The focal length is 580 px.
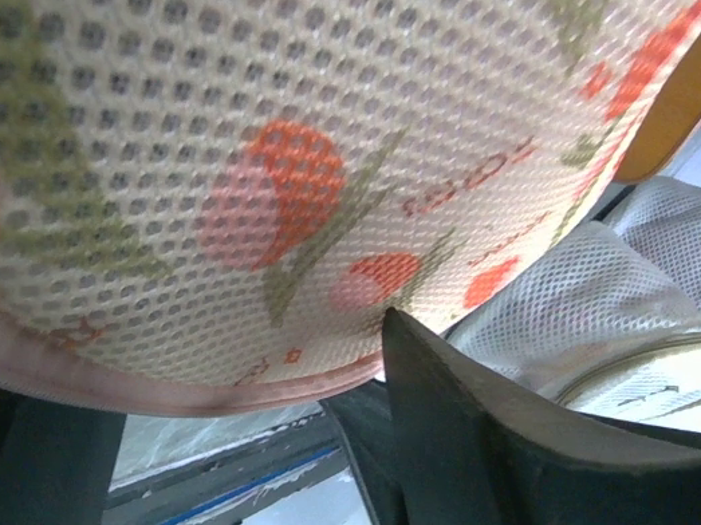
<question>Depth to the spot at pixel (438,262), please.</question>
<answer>~135 mm</answer>
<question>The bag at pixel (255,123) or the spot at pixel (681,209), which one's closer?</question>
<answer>The bag at pixel (255,123)</answer>
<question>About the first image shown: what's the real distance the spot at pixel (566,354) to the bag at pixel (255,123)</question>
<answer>~364 mm</answer>
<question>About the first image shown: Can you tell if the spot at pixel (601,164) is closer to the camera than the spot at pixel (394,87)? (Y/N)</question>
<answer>N</answer>
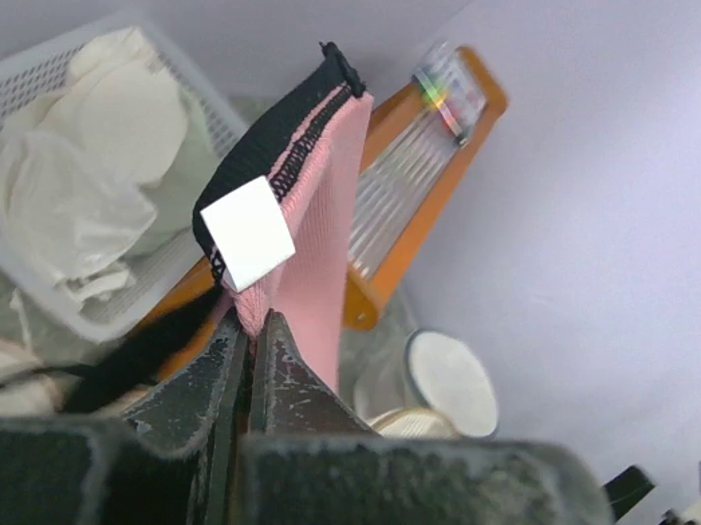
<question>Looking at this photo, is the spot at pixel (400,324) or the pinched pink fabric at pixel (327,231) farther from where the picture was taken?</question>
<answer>The spot at pixel (400,324)</answer>
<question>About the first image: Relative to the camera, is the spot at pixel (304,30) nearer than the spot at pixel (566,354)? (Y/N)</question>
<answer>Y</answer>
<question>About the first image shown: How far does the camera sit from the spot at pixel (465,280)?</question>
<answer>~155 mm</answer>
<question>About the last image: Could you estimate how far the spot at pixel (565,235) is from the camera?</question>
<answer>~858 mm</answer>
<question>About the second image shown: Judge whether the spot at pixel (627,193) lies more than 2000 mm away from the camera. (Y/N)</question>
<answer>N</answer>
